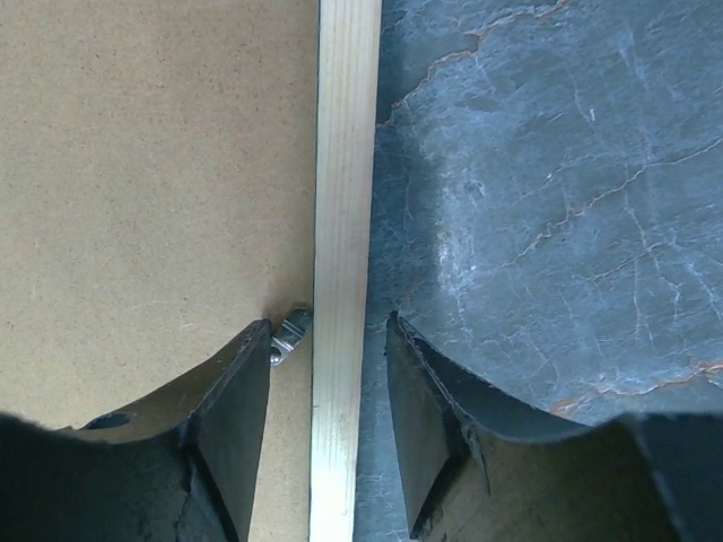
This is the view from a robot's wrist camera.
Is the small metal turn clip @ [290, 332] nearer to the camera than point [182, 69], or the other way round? point [182, 69]
